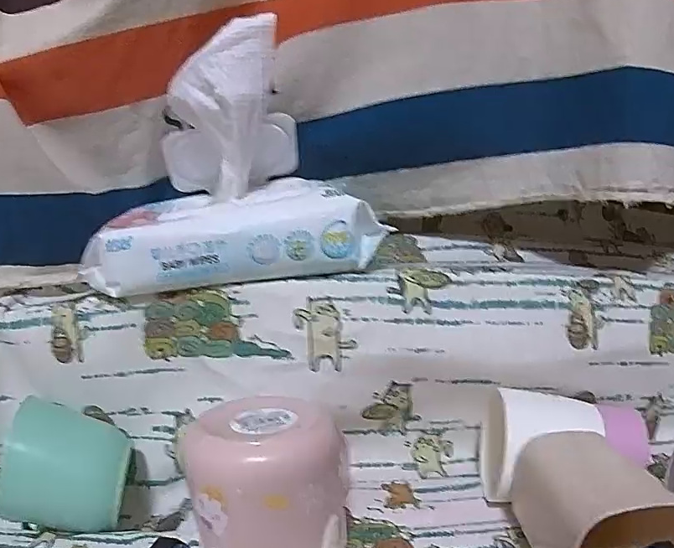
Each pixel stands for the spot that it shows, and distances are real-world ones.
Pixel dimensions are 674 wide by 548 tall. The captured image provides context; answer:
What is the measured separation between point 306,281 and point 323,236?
35mm

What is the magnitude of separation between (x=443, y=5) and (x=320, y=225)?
0.218 meters

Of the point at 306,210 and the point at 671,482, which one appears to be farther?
the point at 306,210

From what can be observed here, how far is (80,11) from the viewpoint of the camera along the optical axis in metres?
0.340

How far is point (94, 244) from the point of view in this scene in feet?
1.107

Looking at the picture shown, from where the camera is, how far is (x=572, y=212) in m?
0.528

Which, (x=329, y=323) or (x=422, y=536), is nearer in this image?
(x=422, y=536)

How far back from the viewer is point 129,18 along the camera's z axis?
0.353 m

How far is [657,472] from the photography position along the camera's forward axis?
331 millimetres

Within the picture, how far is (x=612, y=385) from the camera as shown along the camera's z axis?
14.48 inches

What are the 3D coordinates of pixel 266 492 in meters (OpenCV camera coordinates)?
(-0.034, 0.096, 0.216)

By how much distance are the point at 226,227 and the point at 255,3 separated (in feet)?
0.729

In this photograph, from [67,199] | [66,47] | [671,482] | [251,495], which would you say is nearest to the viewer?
[251,495]

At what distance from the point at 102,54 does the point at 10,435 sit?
28.8 centimetres

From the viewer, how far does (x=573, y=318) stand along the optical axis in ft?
1.189

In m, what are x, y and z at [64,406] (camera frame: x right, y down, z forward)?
(-0.212, 0.088, 0.347)

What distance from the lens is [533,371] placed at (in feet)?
1.176

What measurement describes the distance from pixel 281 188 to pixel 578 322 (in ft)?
0.813

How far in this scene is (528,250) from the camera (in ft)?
1.533

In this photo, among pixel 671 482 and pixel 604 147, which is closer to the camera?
pixel 671 482

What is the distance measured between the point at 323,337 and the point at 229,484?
0.152m

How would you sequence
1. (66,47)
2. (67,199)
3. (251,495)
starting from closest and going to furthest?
1. (251,495)
2. (66,47)
3. (67,199)

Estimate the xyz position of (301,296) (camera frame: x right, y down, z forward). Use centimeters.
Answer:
(-2.5, 1.5, 36.0)
